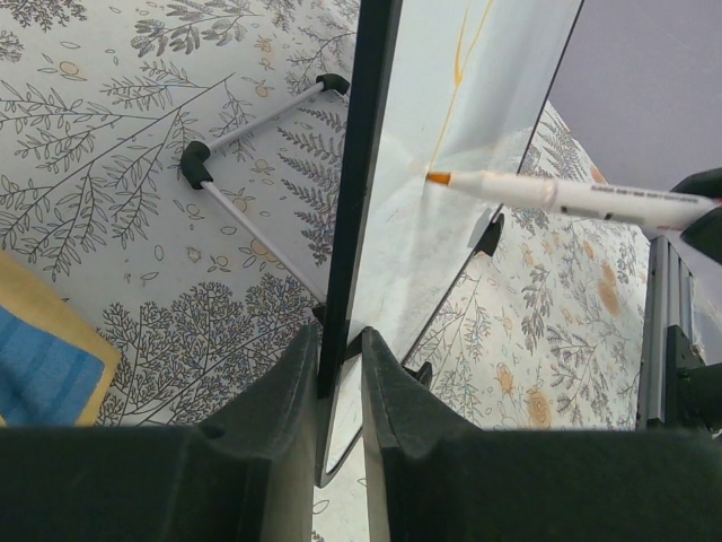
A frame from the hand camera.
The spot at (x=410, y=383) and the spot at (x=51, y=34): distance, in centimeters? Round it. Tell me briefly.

It comes to 23 cm.

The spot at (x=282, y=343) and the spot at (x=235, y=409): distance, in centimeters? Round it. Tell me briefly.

It comes to 15 cm.

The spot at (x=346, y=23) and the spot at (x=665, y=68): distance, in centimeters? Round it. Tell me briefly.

It comes to 47 cm.

